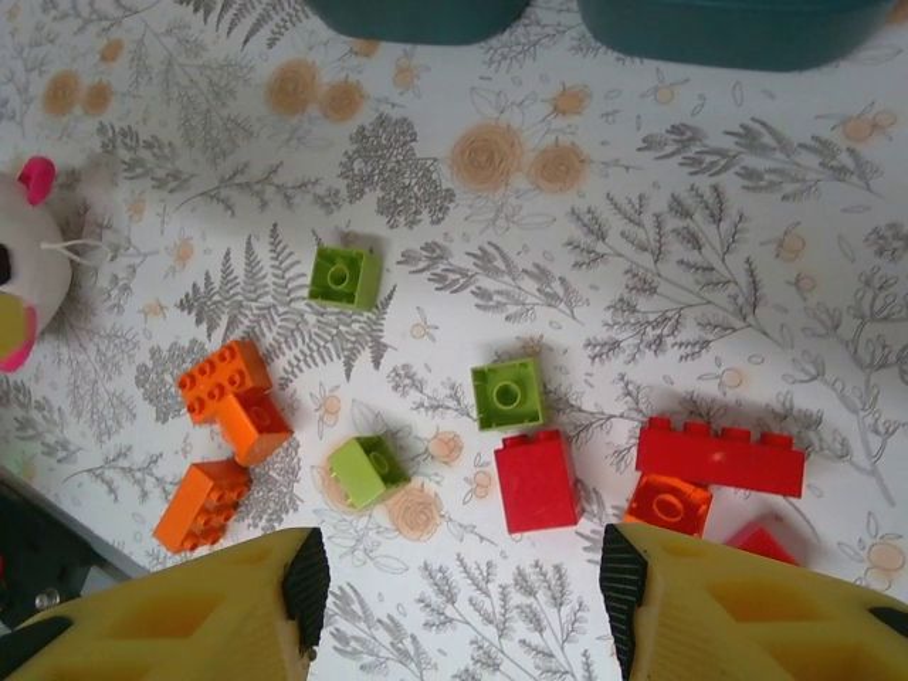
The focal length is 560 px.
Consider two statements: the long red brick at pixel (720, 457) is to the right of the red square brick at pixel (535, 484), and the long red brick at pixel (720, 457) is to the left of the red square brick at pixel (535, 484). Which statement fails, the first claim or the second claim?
the second claim

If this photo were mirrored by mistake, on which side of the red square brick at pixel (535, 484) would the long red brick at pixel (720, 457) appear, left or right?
left

